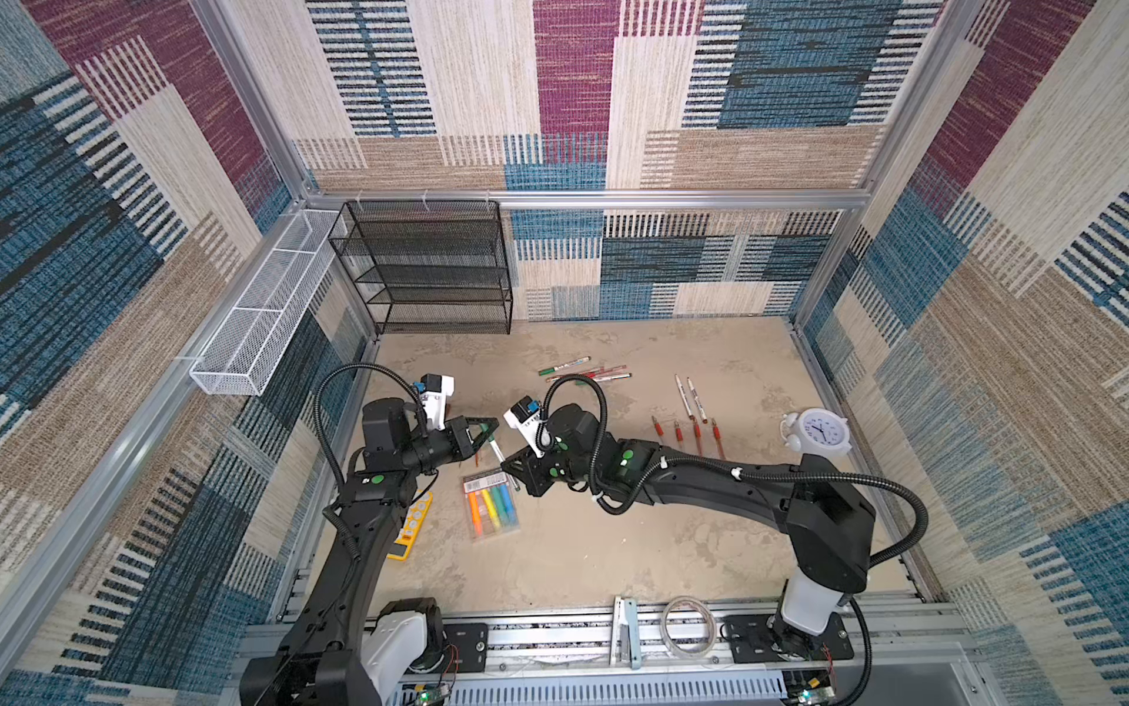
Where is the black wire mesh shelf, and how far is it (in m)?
(418, 267), 1.113 m
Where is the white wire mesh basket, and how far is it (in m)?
(244, 352), 0.719 m
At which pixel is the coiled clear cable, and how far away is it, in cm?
(693, 599), 77.9 cm
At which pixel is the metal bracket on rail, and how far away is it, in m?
(624, 643), 0.733 m
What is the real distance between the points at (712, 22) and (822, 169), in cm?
39.3
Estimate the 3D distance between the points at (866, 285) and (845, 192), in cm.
20.6
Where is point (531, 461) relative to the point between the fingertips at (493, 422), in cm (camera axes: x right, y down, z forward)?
7.5, 4.8, -10.0
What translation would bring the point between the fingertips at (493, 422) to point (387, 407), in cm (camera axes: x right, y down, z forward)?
-12.2, -4.0, -15.6
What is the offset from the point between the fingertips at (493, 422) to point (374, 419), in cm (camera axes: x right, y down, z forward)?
-12.7, -2.6, -18.7
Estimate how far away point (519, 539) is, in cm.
87.0
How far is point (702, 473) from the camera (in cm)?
54.1
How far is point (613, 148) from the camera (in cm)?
89.3
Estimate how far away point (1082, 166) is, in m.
0.565
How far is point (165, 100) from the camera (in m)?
0.635
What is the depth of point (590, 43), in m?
0.746
